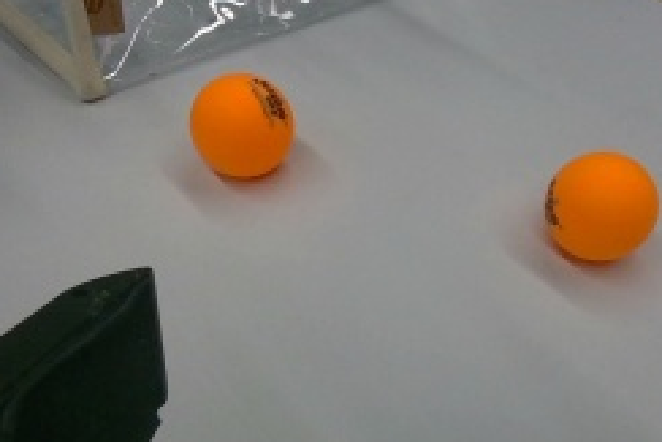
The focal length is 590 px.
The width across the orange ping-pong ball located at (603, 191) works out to 38 mm.
